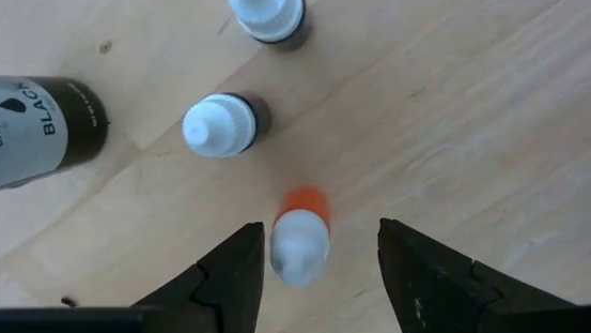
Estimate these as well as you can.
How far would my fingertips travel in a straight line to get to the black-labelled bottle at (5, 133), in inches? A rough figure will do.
4 inches.
